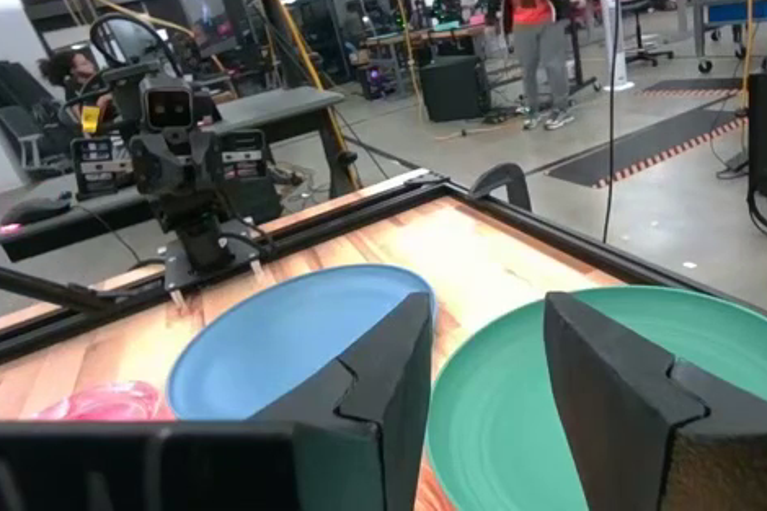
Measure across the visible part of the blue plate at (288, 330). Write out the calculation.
True size ~ 25.3 cm
Edges: (169, 401), (405, 271)
Apparent size = sqrt((405 - 169)**2 + (401 - 271)**2) = 269 px
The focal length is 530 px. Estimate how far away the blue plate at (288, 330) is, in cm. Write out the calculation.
Distance from the camera = focal length * true size / apparent size = 530 * 25.3 / 269 = 49.8 cm
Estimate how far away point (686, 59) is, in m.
4.940
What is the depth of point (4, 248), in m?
0.964
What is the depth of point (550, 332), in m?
0.103
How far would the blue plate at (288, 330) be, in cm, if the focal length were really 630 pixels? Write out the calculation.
Distance from the camera = focal length * true size / apparent size = 630 * 25.3 / 269 = 59.3 cm
